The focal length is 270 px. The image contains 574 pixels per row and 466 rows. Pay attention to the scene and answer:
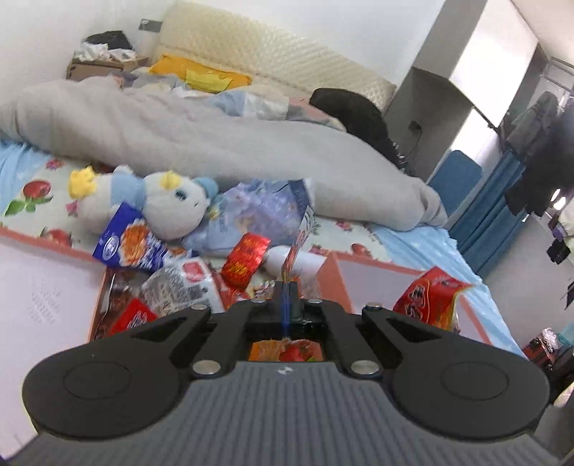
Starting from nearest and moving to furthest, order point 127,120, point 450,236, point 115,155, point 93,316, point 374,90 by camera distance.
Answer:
point 93,316
point 115,155
point 127,120
point 374,90
point 450,236

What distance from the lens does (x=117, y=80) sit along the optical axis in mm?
808

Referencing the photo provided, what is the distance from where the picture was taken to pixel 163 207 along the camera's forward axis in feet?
1.283

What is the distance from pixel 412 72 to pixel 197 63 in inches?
65.25

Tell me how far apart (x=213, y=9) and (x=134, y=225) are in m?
1.798

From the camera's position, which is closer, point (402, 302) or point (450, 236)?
point (402, 302)

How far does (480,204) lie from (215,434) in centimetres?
280.9

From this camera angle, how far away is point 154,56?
1.460 m

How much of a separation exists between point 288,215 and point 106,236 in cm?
32.3

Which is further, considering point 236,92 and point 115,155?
point 236,92

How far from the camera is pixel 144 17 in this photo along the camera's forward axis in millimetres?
1310

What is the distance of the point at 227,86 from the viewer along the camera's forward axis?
142.2 cm

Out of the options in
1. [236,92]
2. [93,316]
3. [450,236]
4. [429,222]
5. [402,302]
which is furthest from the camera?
[450,236]

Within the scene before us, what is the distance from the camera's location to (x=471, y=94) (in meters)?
1.463

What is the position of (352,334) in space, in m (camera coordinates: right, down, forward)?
(0.020, 0.033, 0.076)

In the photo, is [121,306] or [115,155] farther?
[115,155]

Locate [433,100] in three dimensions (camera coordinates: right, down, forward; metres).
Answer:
(1.279, -1.094, 1.909)

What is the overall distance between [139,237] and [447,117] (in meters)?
2.286

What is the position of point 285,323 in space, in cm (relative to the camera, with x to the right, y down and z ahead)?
(0.0, 3.7, 9.8)

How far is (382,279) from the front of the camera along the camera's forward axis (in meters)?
0.483

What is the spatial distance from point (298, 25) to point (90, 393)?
2125 millimetres

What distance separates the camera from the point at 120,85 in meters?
0.825

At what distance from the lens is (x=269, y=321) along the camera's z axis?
97mm
